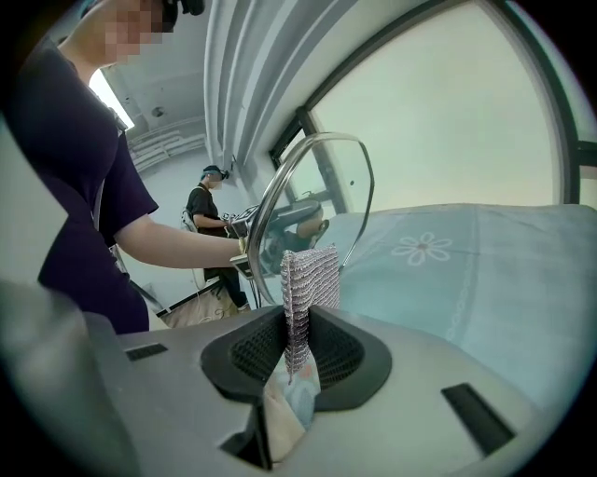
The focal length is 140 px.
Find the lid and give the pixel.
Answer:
(309, 210)

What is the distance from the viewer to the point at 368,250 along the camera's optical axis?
38.6 centimetres

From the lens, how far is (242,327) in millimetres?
68

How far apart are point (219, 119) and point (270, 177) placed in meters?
1.030

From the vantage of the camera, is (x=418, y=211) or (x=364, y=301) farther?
(x=418, y=211)

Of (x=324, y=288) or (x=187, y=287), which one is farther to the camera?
(x=187, y=287)

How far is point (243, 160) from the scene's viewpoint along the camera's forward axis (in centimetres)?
231.2

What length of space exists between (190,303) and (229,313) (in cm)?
128.6

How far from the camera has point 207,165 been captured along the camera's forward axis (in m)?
2.363

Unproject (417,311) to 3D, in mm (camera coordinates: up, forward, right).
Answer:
(-111, 159, 181)

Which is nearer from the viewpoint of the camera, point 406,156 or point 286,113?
point 406,156

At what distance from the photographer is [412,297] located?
0.185 m

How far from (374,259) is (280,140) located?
1932 millimetres

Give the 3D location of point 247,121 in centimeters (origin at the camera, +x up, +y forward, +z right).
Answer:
(135.1, 131.4, -56.9)

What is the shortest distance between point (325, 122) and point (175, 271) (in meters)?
3.202

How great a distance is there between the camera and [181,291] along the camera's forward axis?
217.1 centimetres

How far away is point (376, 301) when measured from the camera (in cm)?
21.7

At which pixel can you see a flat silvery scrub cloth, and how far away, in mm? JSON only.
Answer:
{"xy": [309, 289], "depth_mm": 99}

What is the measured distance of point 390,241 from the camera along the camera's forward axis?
1.236ft
